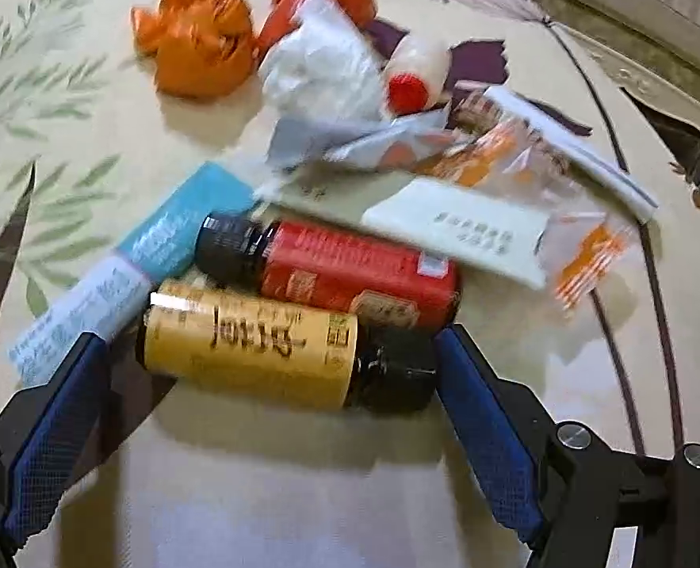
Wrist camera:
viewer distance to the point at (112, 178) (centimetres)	15
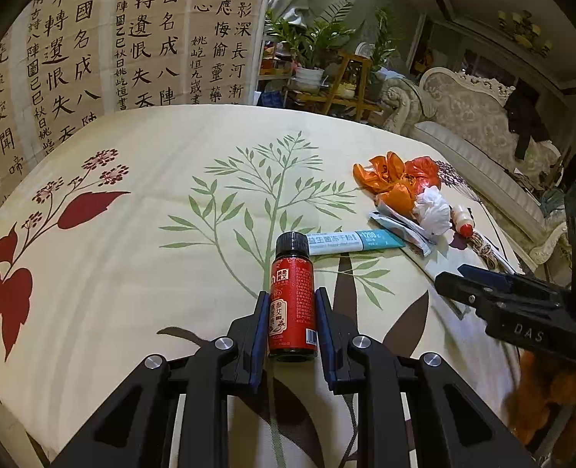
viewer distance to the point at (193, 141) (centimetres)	27
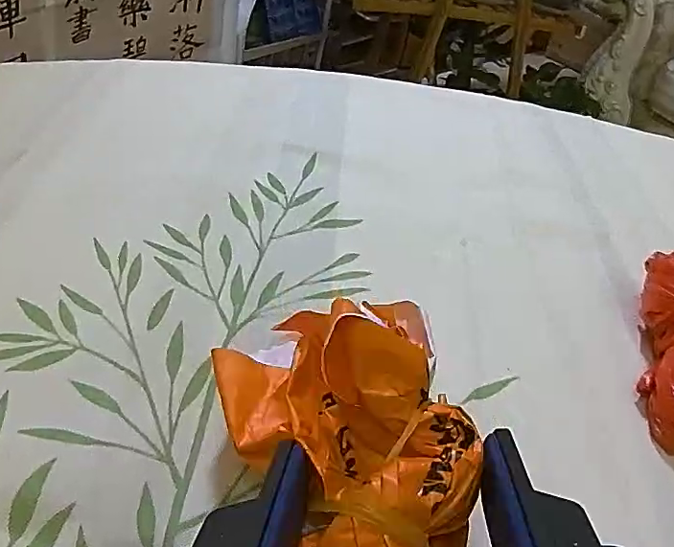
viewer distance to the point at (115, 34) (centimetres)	83
